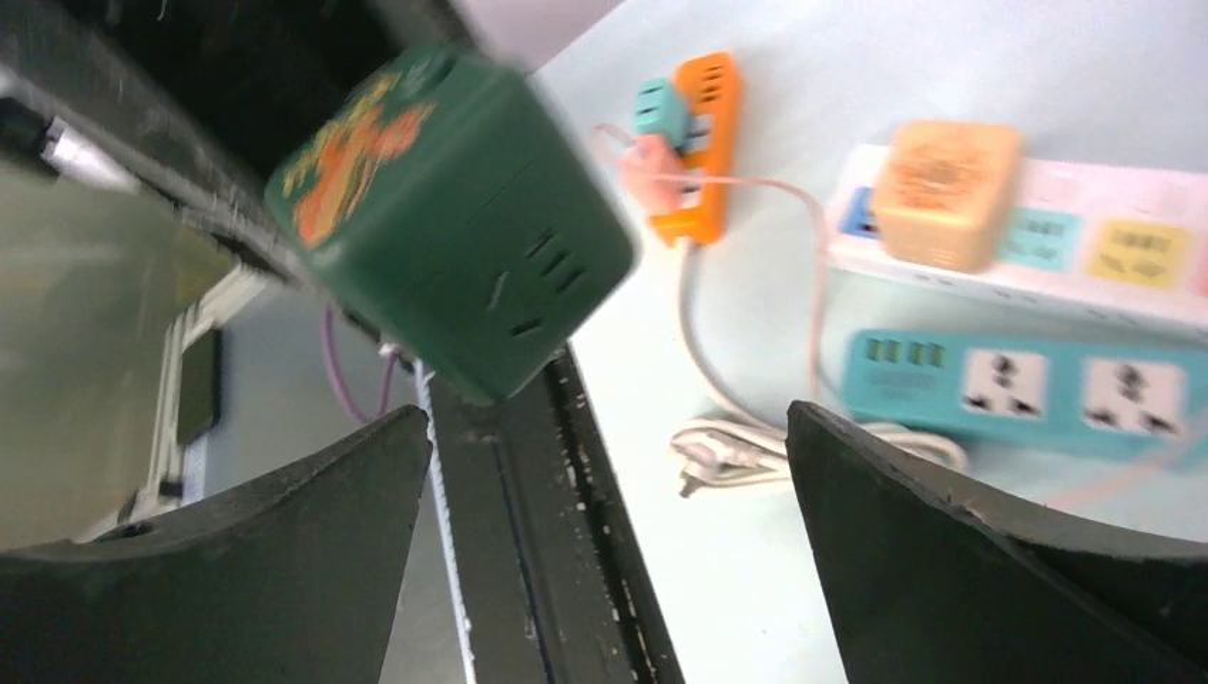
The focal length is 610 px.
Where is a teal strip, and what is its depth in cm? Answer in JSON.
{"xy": [997, 386], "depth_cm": 30.3}
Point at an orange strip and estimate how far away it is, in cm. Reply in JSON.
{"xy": [693, 143], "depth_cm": 46.4}
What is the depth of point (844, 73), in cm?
45.6
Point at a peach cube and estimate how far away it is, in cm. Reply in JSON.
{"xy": [945, 193], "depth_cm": 29.2}
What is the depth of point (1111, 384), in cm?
27.9
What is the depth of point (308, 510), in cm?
9.0
